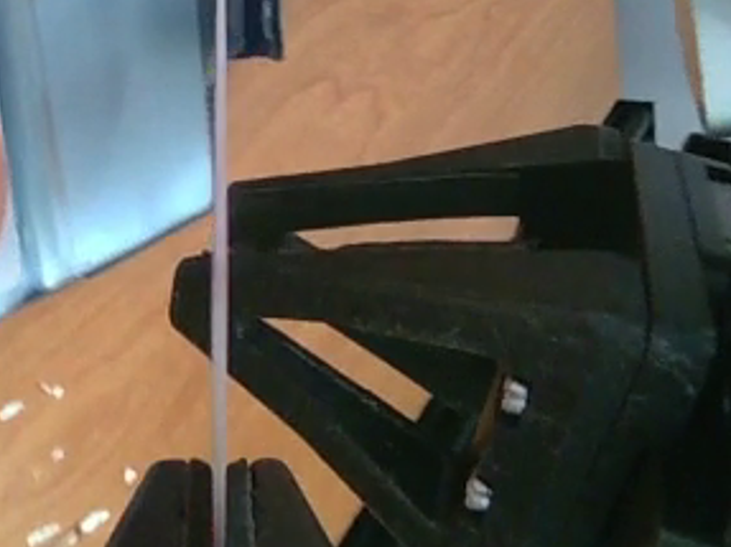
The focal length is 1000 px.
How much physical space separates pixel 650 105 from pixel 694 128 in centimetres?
3.4

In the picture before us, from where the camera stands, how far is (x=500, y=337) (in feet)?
0.515

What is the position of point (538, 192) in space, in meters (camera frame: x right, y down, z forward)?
(0.033, -0.016, 0.199)

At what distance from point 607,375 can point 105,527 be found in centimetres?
15.8

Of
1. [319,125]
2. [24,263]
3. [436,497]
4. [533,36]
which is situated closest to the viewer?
[436,497]

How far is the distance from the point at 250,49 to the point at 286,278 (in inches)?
4.21

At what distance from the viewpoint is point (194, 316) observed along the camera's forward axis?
0.181 meters

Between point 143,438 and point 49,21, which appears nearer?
point 49,21

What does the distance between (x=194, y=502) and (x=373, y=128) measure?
11.19 inches

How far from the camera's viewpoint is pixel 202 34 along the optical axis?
0.812 ft

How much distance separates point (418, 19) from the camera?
15.04 inches

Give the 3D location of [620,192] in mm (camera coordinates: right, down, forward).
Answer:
(47, -16, 195)

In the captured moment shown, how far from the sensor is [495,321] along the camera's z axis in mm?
156

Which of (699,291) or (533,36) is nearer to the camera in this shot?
(699,291)

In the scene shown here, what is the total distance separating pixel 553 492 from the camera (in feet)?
0.538

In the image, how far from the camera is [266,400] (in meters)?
0.186

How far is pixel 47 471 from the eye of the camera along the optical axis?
0.239 meters

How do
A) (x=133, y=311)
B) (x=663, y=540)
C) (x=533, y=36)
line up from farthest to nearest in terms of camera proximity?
(x=533, y=36)
(x=133, y=311)
(x=663, y=540)

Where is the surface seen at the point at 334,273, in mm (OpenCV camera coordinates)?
(-5, 0, 167)

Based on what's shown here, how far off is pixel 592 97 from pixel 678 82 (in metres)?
0.115

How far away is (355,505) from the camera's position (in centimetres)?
39.0

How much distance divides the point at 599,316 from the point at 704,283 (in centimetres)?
2.2

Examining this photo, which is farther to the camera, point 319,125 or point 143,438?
point 319,125
